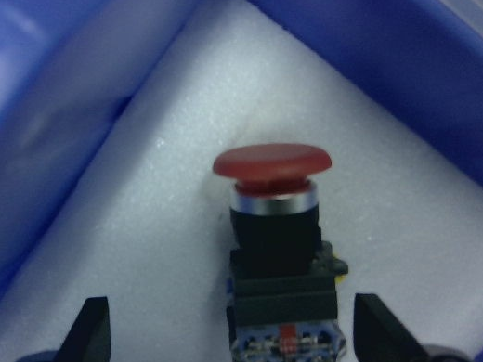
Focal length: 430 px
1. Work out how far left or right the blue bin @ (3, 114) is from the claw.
left by 3.4 cm
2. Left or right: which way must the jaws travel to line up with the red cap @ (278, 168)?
right
